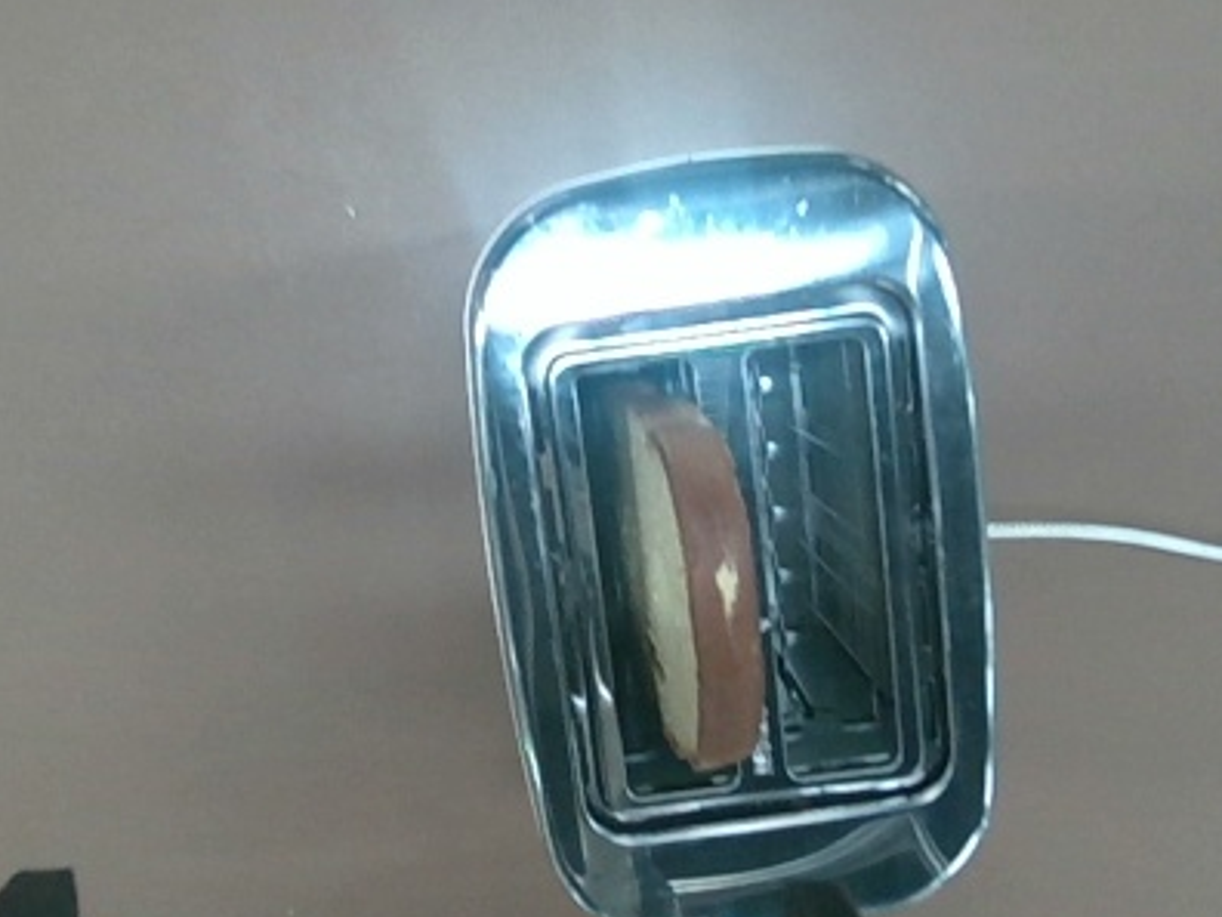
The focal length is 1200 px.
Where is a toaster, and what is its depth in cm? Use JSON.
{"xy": [837, 544], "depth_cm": 43.9}
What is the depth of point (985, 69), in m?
0.523
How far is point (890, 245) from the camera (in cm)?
35.4
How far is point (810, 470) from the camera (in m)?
0.466
